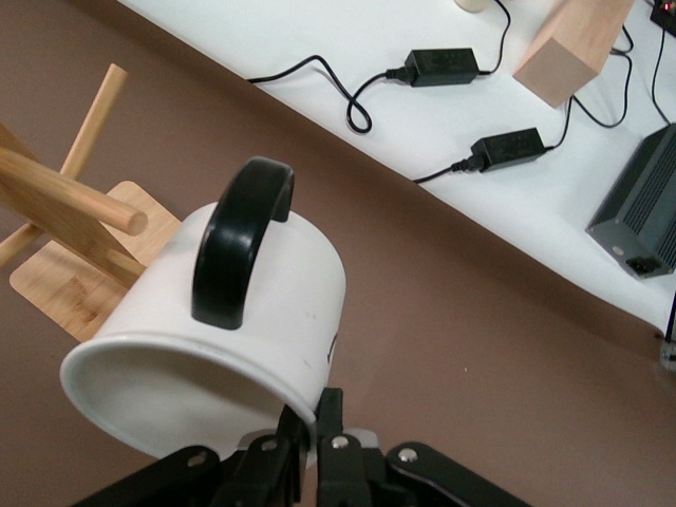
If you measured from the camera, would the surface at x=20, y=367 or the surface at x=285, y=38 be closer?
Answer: surface at x=20, y=367
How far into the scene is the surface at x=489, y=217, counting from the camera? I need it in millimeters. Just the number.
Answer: 599
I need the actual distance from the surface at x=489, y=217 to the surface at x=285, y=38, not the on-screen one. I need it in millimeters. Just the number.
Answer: 390
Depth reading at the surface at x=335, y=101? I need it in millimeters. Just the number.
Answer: 576
